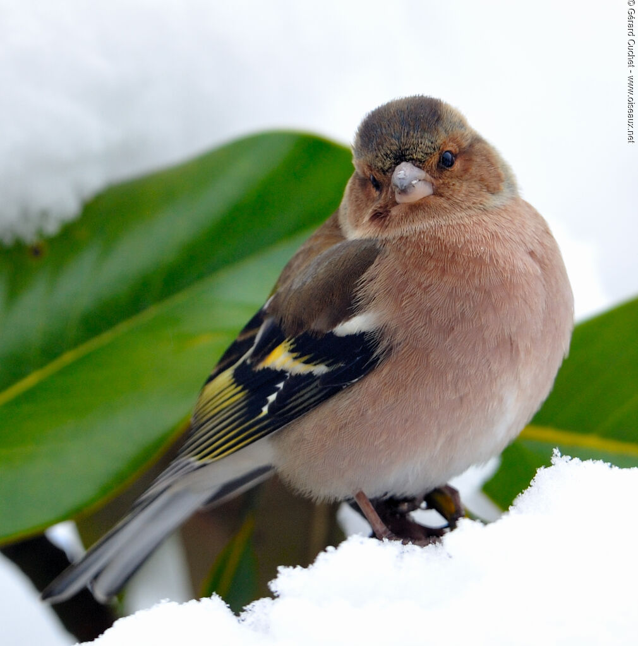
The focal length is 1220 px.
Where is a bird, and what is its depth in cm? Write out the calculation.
Pixel: (376, 346)
Opposite edges: (104, 598), (519, 196)
Span in the image = √((519 - 104)² + (598 - 196)²) = 578 px
Actual span ≈ 11.8 cm
Depth = focal length × actual span / span in the image = 1220 × 11.8 / 578 = 24.9 cm
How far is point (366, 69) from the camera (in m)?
0.331
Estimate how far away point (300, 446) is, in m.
0.252
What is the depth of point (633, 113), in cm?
34.0
